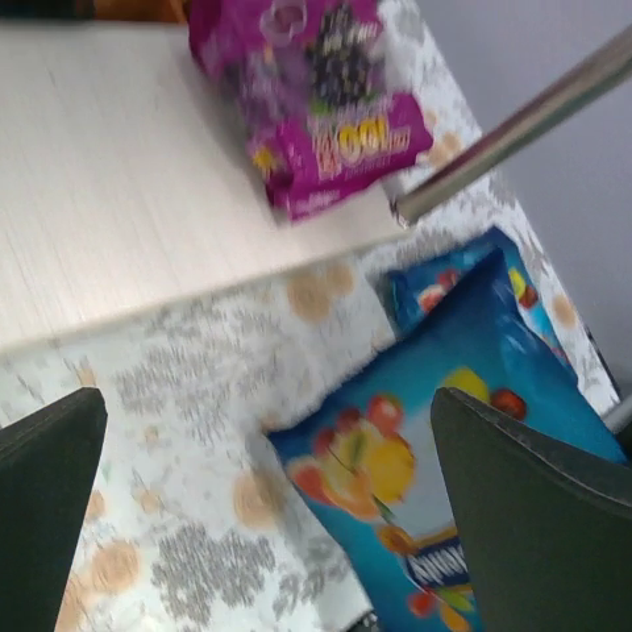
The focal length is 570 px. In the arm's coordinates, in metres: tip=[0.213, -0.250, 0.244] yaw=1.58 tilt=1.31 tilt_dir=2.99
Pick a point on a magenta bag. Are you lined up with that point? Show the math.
Magenta bag: pixel (290, 53)
Going straight down, the gripper lands at: (101, 470)
Offset right in the picture ~ 0.073 m
Offset up in the picture ~ 0.267 m
Picture right, in the arm's axes = (cos(yaw), sin(yaw)) = (cos(1.58), sin(1.58)) = (-0.009, 1.000)
Picture up, in the arm's axes = (-sin(yaw), cos(yaw)) = (-1.000, -0.009)
Move = offset right * picture right + offset up * picture up = 0.073 * (-0.009, 1.000) + 0.267 * (-1.000, -0.009) = (-0.268, 0.071) m
Goal = tip + move = (0.213, -0.250) + (-0.268, 0.071) = (-0.055, -0.179) m
Distance to move = sqrt((-0.268)**2 + 0.071**2) = 0.277 m
Lined up (within 0.02 m)? 0.277 >= 0.02, so no
